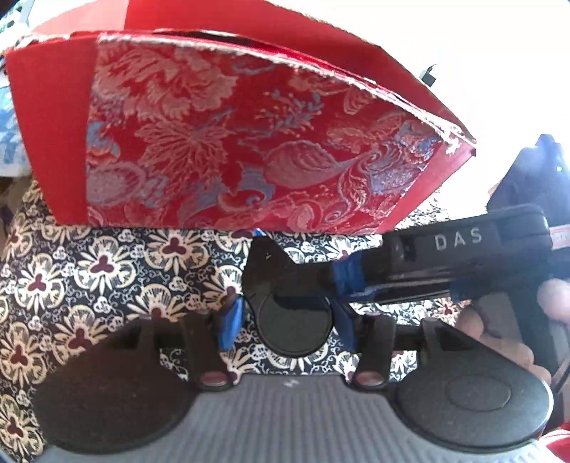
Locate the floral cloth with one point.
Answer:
(107, 271)

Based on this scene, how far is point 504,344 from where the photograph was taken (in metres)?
0.097

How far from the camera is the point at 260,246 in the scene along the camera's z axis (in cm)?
14.9

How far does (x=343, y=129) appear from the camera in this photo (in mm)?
119

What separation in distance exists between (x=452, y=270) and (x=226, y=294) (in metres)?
0.123

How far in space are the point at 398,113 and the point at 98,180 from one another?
0.155 m

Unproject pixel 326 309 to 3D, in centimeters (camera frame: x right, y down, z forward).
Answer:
(1.7, 3.7, 13.0)

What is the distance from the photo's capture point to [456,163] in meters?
0.164

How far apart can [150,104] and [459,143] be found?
178 mm

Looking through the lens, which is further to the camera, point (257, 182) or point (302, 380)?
point (257, 182)

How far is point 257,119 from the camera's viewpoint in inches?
4.12

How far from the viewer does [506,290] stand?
0.336 ft

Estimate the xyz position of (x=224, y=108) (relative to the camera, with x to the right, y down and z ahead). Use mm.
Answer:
(-28, -51, 96)

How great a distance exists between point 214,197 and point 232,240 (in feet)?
0.134

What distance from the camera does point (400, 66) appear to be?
0.211 metres

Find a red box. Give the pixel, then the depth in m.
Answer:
(249,150), 0.120 m

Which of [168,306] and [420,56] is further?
[420,56]

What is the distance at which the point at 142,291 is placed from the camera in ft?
0.431
